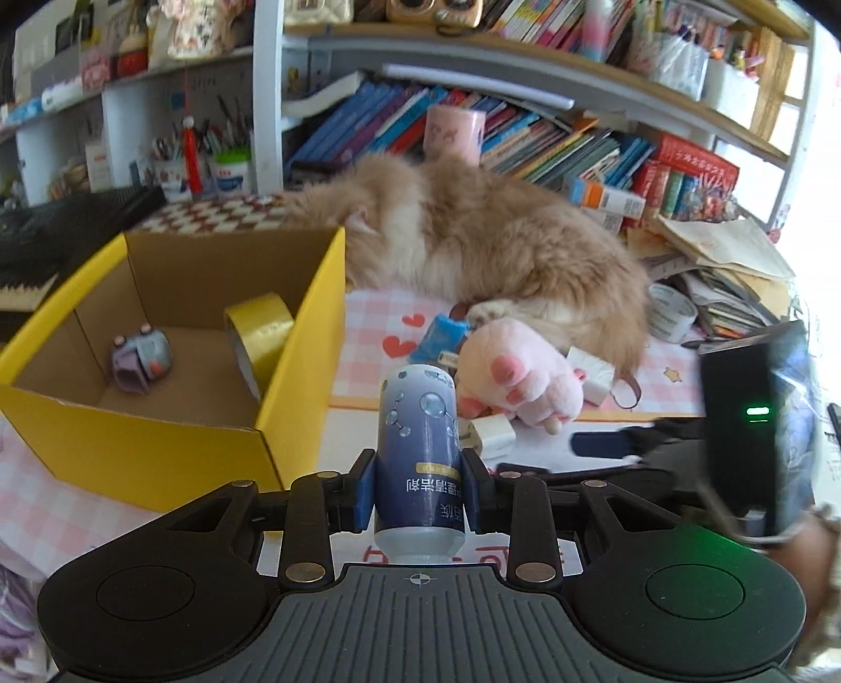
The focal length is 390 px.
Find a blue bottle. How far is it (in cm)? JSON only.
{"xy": [419, 452], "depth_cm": 12.8}
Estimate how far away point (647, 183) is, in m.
0.580
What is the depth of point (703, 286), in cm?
46.2
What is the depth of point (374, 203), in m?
0.435
